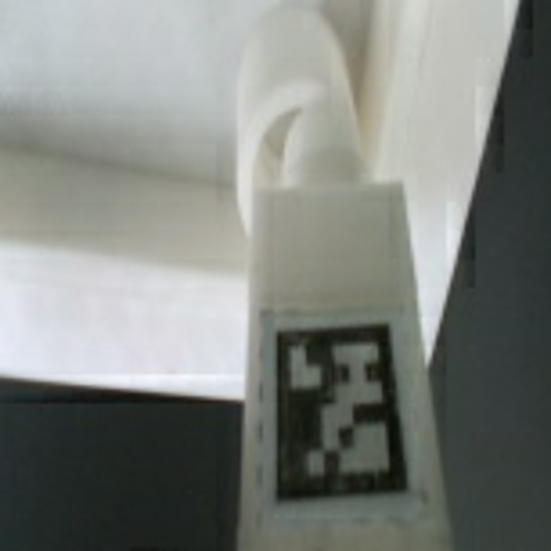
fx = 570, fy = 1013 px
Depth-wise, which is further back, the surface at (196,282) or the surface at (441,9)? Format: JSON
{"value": "surface at (196,282)"}

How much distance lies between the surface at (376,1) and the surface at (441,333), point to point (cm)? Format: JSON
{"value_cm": 7.8}

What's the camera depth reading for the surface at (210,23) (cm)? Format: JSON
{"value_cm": 15.7}

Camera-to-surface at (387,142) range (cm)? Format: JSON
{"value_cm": 14.2}

